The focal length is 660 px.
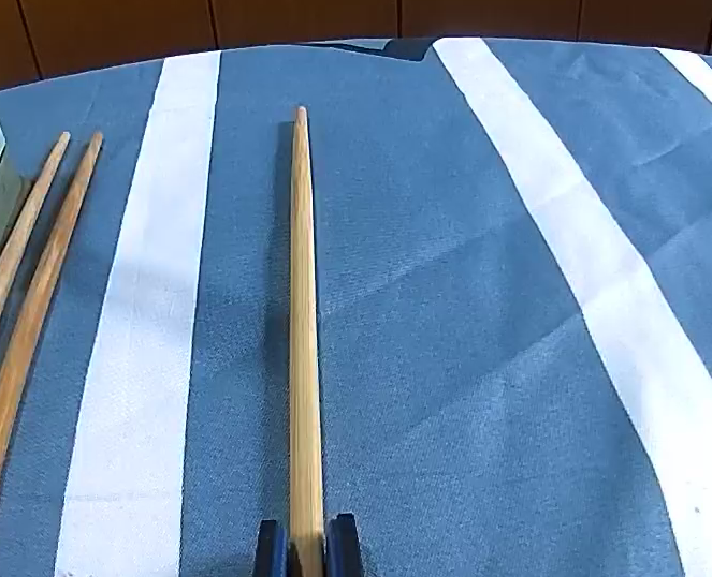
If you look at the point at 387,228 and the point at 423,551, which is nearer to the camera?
the point at 423,551

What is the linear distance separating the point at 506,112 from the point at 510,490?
0.18 metres

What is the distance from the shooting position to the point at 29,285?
0.621 ft

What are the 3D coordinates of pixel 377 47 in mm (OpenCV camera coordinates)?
(12, -120, 315)

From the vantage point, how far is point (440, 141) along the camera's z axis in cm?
24.6

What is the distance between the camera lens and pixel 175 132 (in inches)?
10.06

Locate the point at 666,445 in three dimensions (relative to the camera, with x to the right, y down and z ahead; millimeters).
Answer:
(75, 35, 143)

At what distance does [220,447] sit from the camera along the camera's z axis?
0.15 m

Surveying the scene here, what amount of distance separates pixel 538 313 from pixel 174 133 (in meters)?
0.16

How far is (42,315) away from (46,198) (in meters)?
0.07

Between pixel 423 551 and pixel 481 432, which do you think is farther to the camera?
pixel 481 432

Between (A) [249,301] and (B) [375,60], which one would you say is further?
(B) [375,60]

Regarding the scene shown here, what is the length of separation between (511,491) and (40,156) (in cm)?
22.4

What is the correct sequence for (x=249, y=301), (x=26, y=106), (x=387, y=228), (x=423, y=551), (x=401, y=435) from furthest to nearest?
(x=26, y=106), (x=387, y=228), (x=249, y=301), (x=401, y=435), (x=423, y=551)

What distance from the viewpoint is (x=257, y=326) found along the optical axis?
0.17 meters

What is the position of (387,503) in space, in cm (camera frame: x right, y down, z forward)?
(0.7, 4.5, 13.5)

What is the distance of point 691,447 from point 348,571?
0.10 meters

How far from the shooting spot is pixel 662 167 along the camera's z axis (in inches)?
9.33

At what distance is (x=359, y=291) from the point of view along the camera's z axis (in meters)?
0.18

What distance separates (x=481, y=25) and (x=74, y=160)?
1307 mm

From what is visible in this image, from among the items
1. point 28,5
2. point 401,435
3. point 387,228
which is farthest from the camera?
point 28,5

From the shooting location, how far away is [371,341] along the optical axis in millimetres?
170

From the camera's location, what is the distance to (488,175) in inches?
8.99
